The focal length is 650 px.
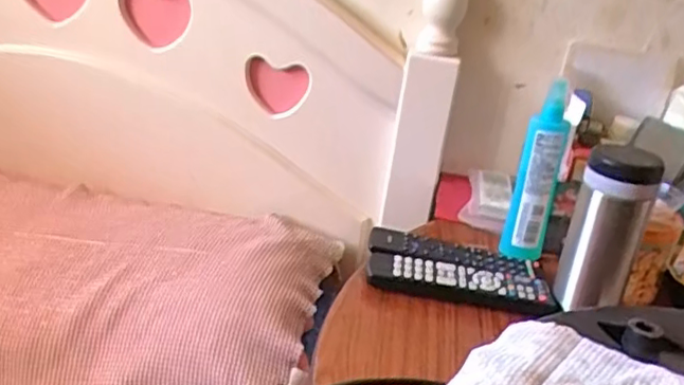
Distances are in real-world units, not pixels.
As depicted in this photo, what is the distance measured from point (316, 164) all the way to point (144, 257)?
36.3 centimetres

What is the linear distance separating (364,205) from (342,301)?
1.760 ft

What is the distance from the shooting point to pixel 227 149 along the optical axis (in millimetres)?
1020

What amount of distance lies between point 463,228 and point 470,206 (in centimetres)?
3.5

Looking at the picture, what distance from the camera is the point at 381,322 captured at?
0.624m

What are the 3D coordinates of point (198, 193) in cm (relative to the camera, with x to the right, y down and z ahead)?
(-24.5, 0.1, 111.7)

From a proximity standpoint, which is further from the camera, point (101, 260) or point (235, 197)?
point (235, 197)

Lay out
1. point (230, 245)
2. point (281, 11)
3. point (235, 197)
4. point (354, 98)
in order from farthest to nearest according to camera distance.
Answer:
point (235, 197) → point (354, 98) → point (230, 245) → point (281, 11)

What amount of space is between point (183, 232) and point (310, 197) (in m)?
0.297

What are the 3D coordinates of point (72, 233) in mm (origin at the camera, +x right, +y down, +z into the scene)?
(-363, 55, 881)

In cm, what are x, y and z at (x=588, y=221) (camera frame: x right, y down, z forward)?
(23.4, 2.8, 62.1)

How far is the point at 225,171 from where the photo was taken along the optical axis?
1069 millimetres

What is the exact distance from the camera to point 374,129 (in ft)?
3.423

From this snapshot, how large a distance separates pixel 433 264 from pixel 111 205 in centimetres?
48.7

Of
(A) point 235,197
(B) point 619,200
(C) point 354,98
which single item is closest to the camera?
(B) point 619,200

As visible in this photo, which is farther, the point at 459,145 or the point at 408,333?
the point at 459,145

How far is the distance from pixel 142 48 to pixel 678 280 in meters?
0.696

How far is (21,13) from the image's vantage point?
2.980 feet

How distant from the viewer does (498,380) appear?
1.275 feet

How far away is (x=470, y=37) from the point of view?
0.880 m

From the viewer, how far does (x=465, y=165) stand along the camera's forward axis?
3.078 ft

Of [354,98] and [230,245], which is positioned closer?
[230,245]

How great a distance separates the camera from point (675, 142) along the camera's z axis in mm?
729
